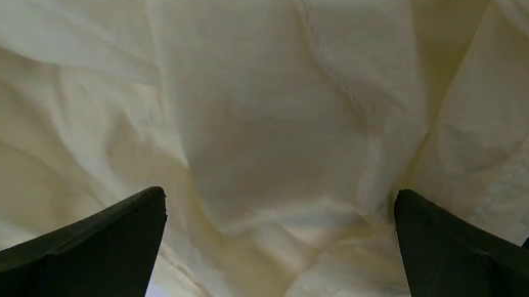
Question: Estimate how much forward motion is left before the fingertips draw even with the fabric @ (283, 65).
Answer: 16 millimetres.

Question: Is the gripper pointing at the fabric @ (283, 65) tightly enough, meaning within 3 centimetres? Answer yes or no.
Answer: No.

